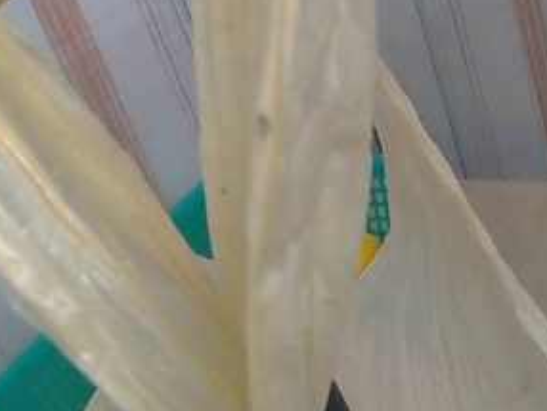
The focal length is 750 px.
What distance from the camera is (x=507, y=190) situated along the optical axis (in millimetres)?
760

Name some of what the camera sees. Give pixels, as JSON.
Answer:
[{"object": "plastic bag", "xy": [280, 161]}]

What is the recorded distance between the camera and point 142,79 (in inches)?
27.97

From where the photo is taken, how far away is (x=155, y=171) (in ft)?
2.391

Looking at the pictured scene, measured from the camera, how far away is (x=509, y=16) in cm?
73.7

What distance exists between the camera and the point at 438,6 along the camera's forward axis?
2.536ft

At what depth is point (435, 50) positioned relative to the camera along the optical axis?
806 millimetres

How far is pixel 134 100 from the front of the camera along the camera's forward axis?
27.79 inches

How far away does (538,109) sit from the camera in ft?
2.545
